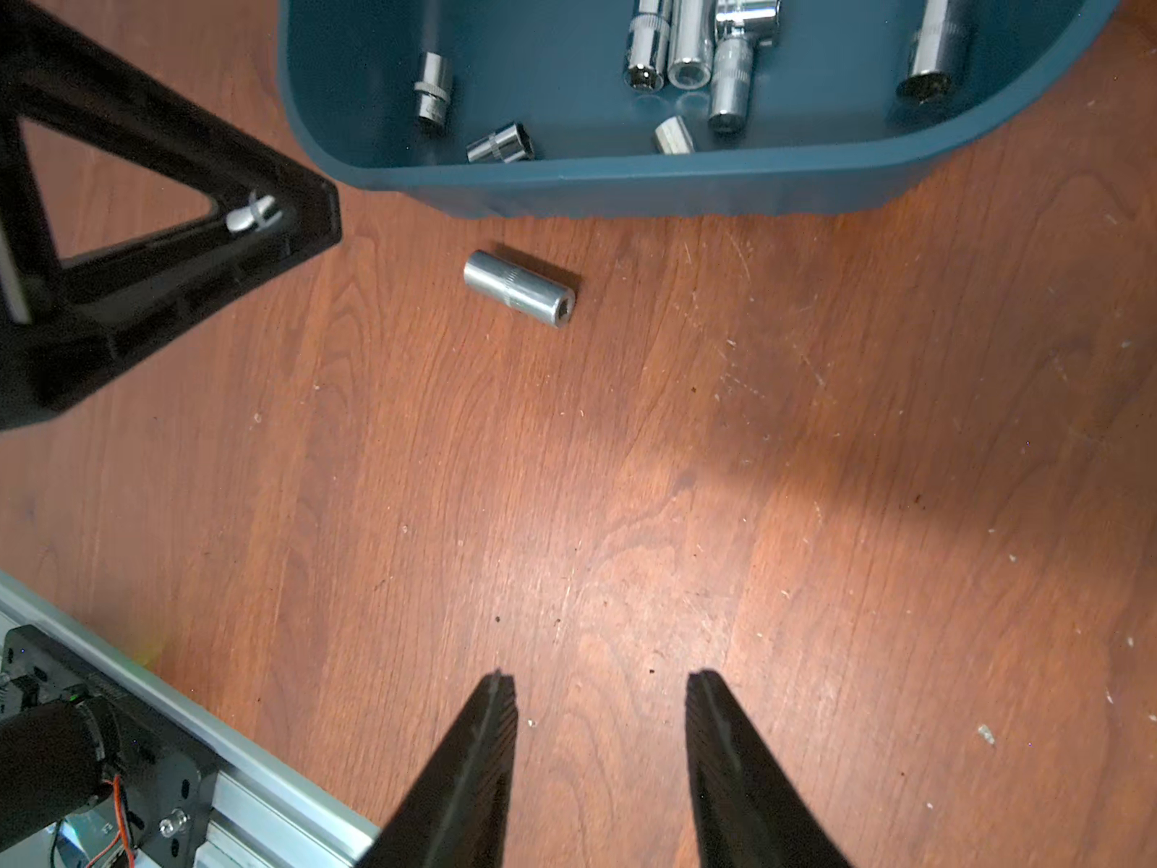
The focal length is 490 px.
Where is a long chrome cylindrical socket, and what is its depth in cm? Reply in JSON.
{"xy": [504, 281], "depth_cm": 20.3}
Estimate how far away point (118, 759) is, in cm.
29.3
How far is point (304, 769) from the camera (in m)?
0.264
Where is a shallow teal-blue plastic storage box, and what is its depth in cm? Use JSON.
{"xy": [831, 152], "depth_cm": 12.0}
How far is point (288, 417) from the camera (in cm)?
26.2
